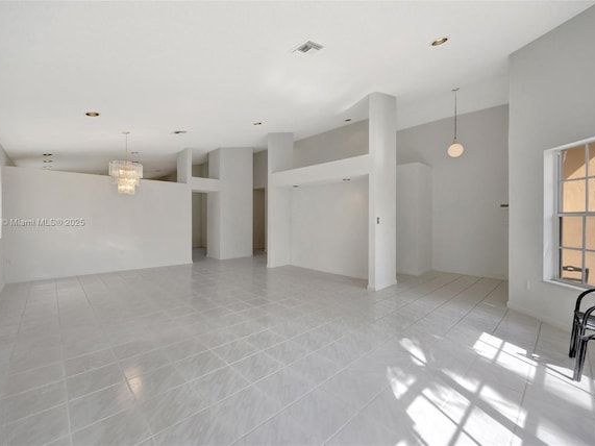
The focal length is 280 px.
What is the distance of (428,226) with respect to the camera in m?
6.92

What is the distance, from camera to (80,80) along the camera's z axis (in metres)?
3.49

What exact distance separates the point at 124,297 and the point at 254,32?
14.1 feet

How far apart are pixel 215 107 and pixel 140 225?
12.9 feet

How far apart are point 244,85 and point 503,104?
526 centimetres

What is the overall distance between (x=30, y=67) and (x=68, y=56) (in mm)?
539

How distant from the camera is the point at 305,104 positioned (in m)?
5.11

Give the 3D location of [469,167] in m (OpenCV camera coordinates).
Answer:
(3.77, -1.23, 6.38)

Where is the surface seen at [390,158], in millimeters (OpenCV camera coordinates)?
(1679, -1172, 5217)

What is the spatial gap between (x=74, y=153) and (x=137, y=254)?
3.58 metres

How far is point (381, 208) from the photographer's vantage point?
5.08 metres

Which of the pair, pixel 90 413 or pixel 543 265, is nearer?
pixel 90 413

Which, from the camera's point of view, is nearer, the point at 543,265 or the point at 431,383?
the point at 431,383

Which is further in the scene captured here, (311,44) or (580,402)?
(311,44)

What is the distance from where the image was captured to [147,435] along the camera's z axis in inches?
63.9

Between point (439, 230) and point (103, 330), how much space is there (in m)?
6.84

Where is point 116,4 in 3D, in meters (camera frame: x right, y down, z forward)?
(-1.55, -1.87, 2.32)

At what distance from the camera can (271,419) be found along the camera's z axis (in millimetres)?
1793

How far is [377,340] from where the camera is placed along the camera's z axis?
299 cm

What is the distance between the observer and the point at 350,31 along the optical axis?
3.03 metres

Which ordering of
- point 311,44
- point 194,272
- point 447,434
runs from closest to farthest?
point 447,434, point 311,44, point 194,272

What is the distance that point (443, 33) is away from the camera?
10.6 ft

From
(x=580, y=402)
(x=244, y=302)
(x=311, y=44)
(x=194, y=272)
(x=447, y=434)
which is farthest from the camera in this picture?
(x=194, y=272)
